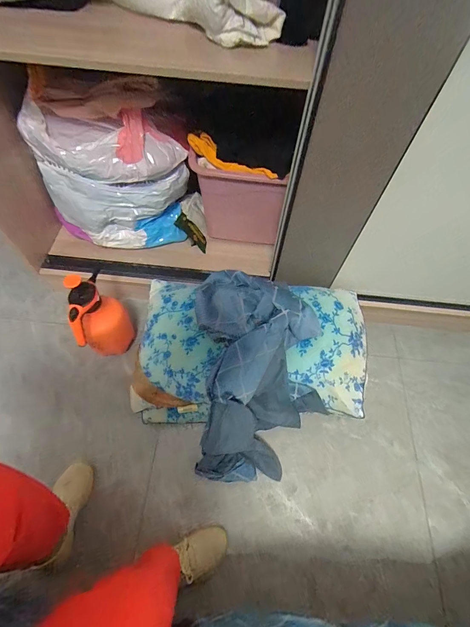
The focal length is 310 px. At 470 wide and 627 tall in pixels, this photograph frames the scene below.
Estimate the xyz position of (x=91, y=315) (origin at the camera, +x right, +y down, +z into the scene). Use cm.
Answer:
(-41.2, 0.5, 90.1)

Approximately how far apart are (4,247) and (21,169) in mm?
302

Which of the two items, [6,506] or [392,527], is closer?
[6,506]

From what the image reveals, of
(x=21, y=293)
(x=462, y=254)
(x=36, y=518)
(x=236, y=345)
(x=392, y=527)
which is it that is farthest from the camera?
(x=21, y=293)

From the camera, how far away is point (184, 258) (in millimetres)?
1203

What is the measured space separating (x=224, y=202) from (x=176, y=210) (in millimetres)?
202

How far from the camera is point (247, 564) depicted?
2.752ft

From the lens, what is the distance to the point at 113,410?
105.6cm

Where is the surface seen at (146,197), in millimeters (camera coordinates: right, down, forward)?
(-285, -373, 1015)

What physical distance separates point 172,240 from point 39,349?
0.606 meters

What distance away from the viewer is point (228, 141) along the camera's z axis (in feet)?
3.081

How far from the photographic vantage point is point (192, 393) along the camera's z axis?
85.7 centimetres

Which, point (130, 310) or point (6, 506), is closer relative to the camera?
point (6, 506)

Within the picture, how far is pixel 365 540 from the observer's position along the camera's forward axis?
33.23 inches

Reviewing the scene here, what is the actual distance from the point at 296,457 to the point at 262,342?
412mm

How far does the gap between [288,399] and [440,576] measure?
0.637 m

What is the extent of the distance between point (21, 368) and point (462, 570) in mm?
1472

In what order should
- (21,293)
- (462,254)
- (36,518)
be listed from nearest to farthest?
(36,518) → (462,254) → (21,293)

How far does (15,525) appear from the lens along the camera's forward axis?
0.500 m

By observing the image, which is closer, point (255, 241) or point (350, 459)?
point (350, 459)

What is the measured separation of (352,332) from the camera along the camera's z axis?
0.901 metres

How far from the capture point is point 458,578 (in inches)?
33.34

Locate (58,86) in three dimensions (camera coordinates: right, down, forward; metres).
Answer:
(-0.483, -0.622, 0.861)
